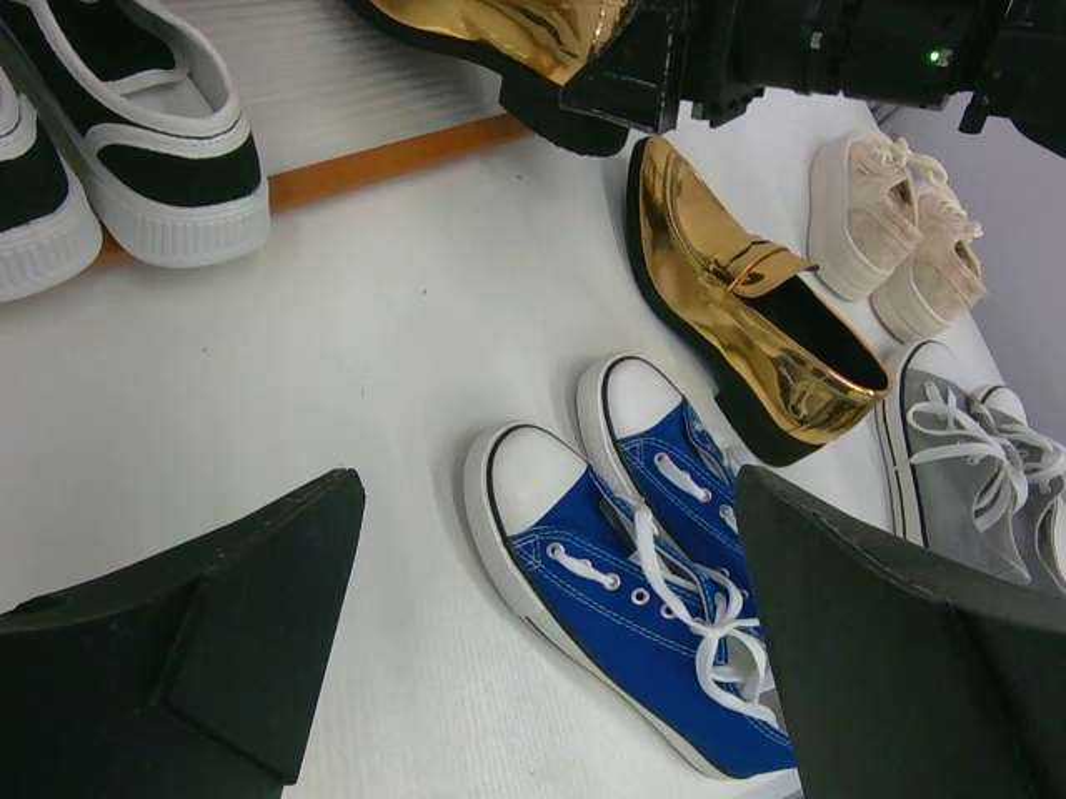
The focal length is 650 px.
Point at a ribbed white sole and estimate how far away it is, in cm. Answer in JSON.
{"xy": [45, 250], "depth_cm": 25.5}
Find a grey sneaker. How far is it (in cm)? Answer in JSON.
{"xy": [956, 475], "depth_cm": 53.5}
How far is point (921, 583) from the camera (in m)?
0.080
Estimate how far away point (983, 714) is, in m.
0.063
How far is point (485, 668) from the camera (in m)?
0.346
